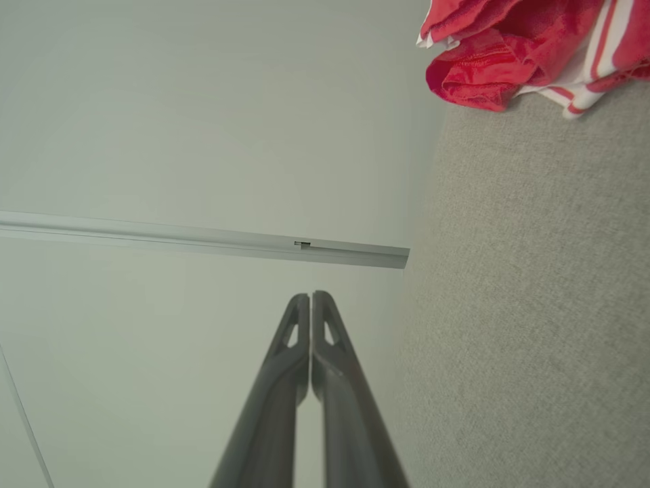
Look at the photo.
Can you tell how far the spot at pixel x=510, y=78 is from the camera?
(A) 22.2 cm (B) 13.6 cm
(A) 22.2 cm
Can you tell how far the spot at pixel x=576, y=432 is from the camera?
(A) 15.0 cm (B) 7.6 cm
(A) 15.0 cm
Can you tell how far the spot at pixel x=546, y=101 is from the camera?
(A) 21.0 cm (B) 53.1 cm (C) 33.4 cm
(A) 21.0 cm
